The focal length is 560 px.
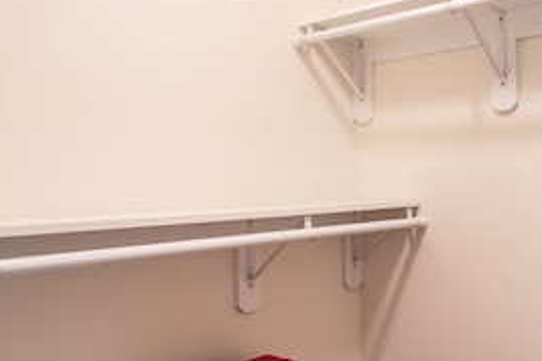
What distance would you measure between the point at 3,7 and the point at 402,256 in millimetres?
1353

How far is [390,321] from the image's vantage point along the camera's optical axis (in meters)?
2.06

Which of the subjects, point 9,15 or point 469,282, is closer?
point 9,15

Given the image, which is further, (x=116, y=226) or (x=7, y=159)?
(x=7, y=159)

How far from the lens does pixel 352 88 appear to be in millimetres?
2178

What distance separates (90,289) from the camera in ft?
5.08

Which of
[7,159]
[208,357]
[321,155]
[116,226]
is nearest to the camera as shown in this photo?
[116,226]

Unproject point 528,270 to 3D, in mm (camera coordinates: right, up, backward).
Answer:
(806, -279, -1625)

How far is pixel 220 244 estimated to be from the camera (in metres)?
1.35

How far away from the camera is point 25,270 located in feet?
3.65

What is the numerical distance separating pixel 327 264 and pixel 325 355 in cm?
35

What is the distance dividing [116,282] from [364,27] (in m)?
1.02

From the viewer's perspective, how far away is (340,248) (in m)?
2.13

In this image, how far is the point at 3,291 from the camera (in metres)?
1.43

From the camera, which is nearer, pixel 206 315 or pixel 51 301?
pixel 51 301

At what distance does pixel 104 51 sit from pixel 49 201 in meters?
0.41

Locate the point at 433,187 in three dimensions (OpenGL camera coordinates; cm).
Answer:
(57, -2, -193)

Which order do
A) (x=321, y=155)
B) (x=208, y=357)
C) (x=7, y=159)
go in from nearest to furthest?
1. (x=7, y=159)
2. (x=208, y=357)
3. (x=321, y=155)

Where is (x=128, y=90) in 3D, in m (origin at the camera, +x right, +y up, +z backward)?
(-0.35, 0.22, -1.66)

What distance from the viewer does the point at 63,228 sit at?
1.15 metres

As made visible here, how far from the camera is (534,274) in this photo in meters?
1.61

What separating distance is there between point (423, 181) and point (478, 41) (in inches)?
19.6

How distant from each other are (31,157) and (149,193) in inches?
11.5
